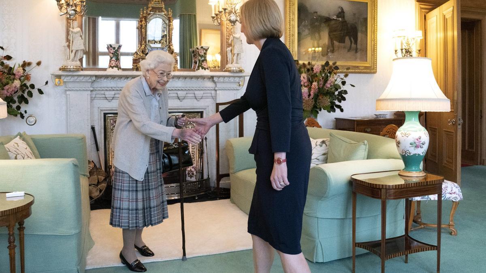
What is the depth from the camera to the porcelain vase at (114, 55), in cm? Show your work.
Opposite edges: (114, 44), (114, 70)
Physical span across the line of sight: about 30.6 cm
Apparent span = 70 - 44 = 26 px
Focal length: about 430 px
Depth = focal length * physical span / apparent span = 430 * 30.6 / 26 = 506.1 cm
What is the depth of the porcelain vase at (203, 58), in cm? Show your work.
Opposite edges: (203, 45), (202, 69)
Physical span across the line of sight: about 29.9 cm
Apparent span = sqrt((203 - 202)^2 + (69 - 45)^2) = 24 px
Depth = focal length * physical span / apparent span = 430 * 29.9 / 24 = 535.7 cm
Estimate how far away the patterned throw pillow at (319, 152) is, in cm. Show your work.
Opposite edges: (312, 138), (312, 167)
Physical span across the line of sight: about 25.6 cm
Apparent span = 167 - 138 = 29 px
Depth = focal length * physical span / apparent span = 430 * 25.6 / 29 = 379.6 cm
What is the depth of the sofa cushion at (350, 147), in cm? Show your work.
Opposite edges: (328, 147), (368, 147)
Physical span across the line of sight: about 31.9 cm
Apparent span = 368 - 328 = 40 px
Depth = focal length * physical span / apparent span = 430 * 31.9 / 40 = 342.9 cm
